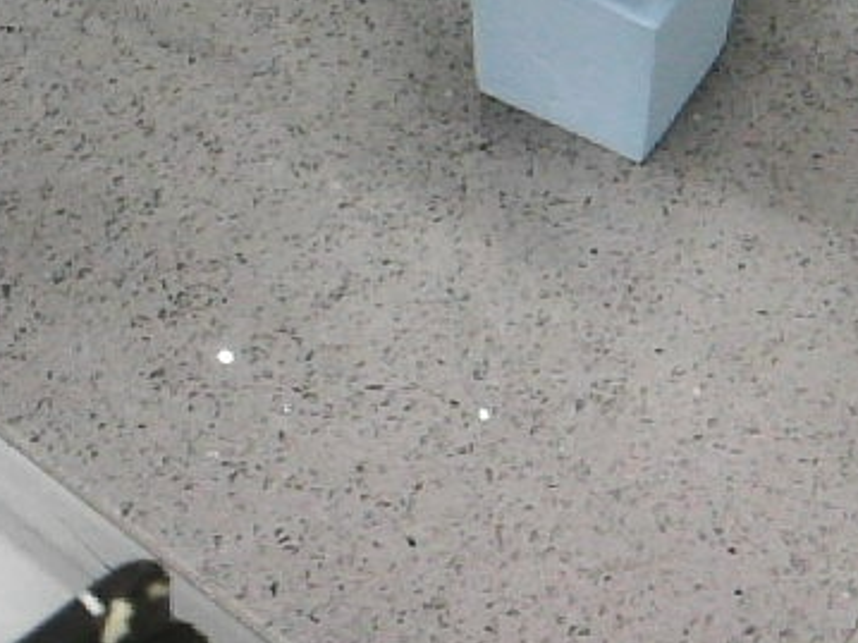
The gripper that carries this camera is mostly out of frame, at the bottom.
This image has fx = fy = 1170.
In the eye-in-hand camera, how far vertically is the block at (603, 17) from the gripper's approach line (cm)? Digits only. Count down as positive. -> -3.4
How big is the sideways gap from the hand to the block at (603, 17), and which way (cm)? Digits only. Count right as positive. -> 0.4
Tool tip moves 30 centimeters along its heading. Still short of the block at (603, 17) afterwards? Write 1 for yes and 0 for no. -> 0
